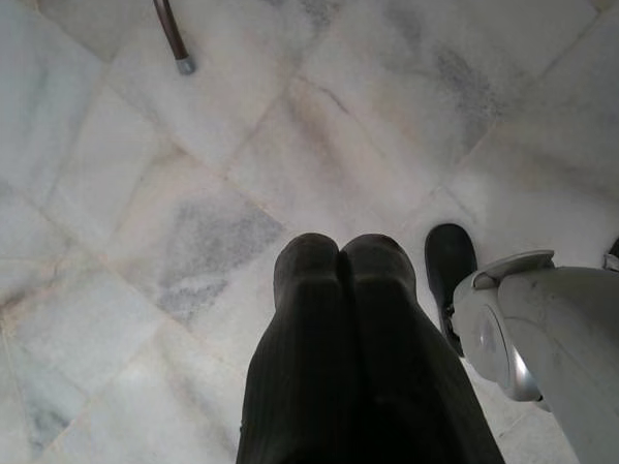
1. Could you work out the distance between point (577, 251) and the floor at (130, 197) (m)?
0.691 meters.
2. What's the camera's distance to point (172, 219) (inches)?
27.4 inches.
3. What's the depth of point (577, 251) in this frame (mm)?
588 millimeters.
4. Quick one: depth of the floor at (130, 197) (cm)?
70.7 centimeters.
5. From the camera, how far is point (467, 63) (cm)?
59.7 centimeters.
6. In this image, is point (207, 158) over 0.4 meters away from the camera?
Yes.
